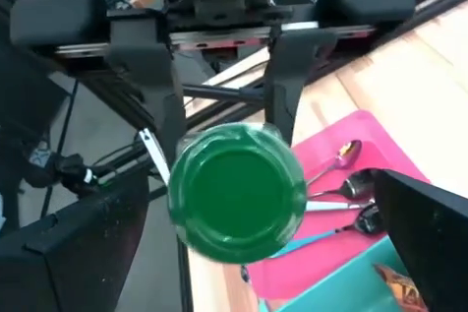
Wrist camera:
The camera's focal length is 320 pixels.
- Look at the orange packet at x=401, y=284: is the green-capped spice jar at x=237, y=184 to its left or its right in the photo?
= left
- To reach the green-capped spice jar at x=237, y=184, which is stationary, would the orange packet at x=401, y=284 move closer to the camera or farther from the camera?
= closer
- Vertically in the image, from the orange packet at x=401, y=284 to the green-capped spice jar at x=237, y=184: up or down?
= up
